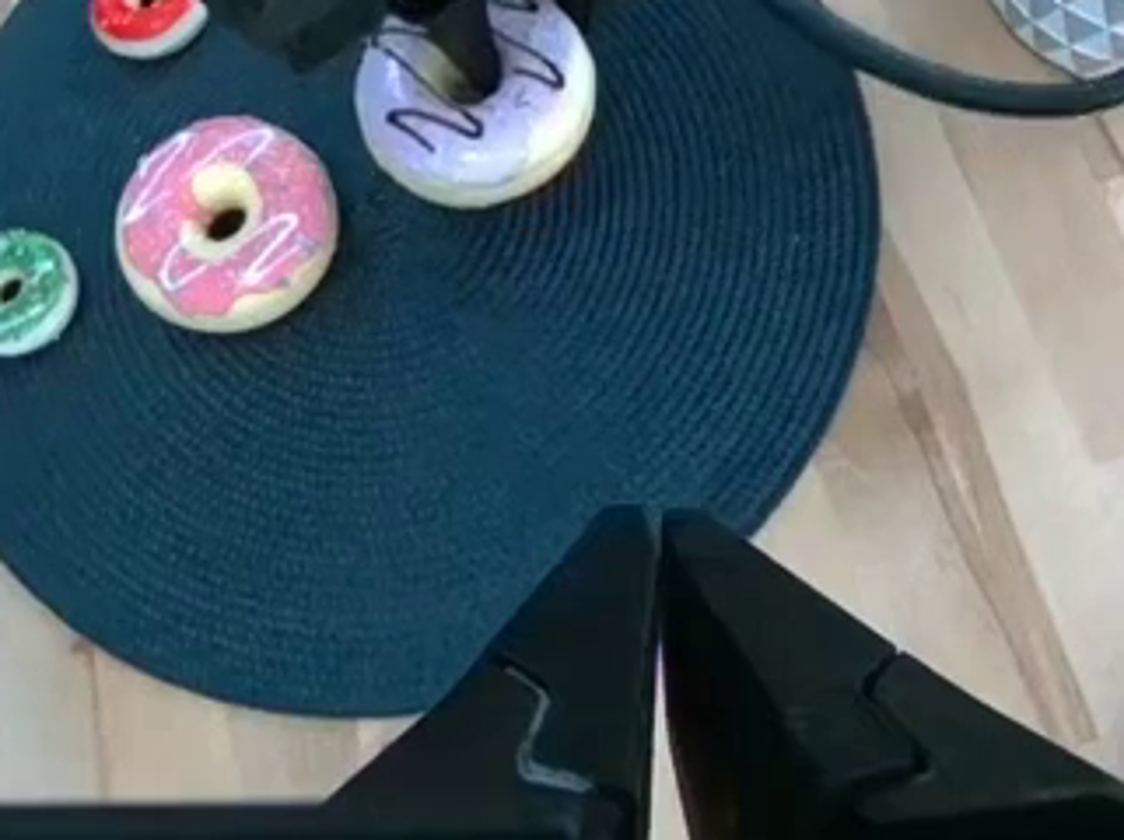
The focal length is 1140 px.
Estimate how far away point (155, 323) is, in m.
0.435
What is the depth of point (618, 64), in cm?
44.6
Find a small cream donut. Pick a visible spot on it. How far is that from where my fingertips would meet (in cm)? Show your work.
Where the fingertips would meet: pixel (673, 569), depth ≈ 10.9 cm
Small cream donut: pixel (474, 152), depth ≈ 37.6 cm
Ahead = object depth - fingertip depth = 37.6 - 10.9 = 26.7 cm
Right of the fingertips ≈ -4.0 cm
Down from the fingertips ≈ -9.2 cm
Total distance = √(ahead² + right² + down²) = √(26.7² + (-4.0)² + (-9.2)²) = 28.5 cm
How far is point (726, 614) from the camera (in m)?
0.081
